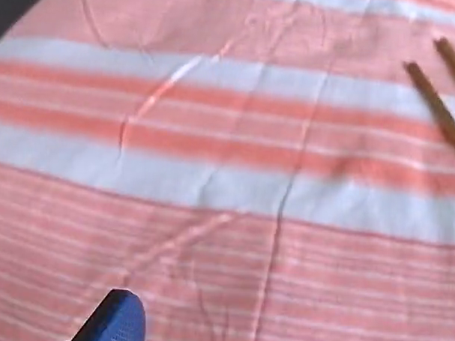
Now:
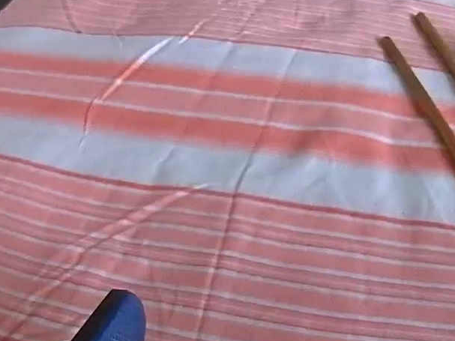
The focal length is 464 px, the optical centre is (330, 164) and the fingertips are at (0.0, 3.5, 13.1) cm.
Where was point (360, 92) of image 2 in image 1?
[391, 117]
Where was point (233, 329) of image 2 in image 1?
out of view
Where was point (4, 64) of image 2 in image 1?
[30, 76]
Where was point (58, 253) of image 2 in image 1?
[102, 275]
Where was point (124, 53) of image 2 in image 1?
[155, 71]
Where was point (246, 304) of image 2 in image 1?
[296, 326]
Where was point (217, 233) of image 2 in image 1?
[264, 257]
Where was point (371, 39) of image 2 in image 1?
[398, 63]
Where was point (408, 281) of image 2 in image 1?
[445, 302]
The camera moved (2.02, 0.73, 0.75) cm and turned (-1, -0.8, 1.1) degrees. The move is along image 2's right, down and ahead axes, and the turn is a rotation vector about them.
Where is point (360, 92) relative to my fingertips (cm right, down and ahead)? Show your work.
Match in image 1: (391, 117)
Lens distortion: small
Without the rotation = (391, 117) rotated by (1, 0.8, -1.1) degrees = (397, 107)
Shift in x = 397 − 360 = 37 px
Pixels from centre = 397 − 330 = 67 px
Depth = (focal length × move right − pixels from centre × move ahead) ÷ shift = (464 × 2.02 − 67 × 0.75) ÷ 37 = (937.28 − 50.25) ÷ 37 = 887.03 ÷ 37 = 24.0 cm
Right of the camera = (x − centre x) × depth ÷ focal length = (360 − 330) × 24.0 ÷ 464 = 1.6 cm
Down from the camera = (y − centre y) × depth ÷ focal length = (92 − 164) × 24.0 ÷ 464 = -3.7 cm
Offset = (right, down, depth) − fingertips = (1.6, -3.7, 24.0) − (0.0, 3.5, 13.1) = (1.6, -7.2, 10.9) cm
Is that point where the fingertips would close? no
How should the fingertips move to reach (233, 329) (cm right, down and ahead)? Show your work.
Match in image 1: out of view, so can't triangulate
Estimated depth ≈ 14.7 cm
Right of the camera ≈ -3.3 cm
Down from the camera ≈ 5.6 cm
Offset = (right, down, depth) − fingertips = (-3.3, 5.6, 14.7) − (0.0, 3.5, 13.1) = (-3.3, 2.1, 1.6) cm
Is that point where the fingertips would close? no
